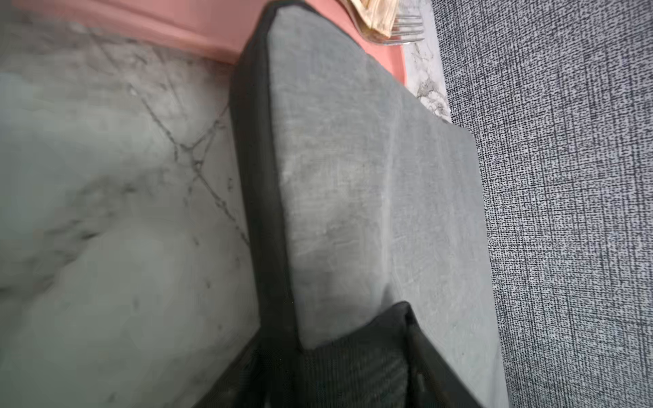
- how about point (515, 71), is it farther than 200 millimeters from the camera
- yes
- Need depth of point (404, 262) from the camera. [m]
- 0.127 meters
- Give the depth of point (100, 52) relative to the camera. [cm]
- 6.1 centimeters
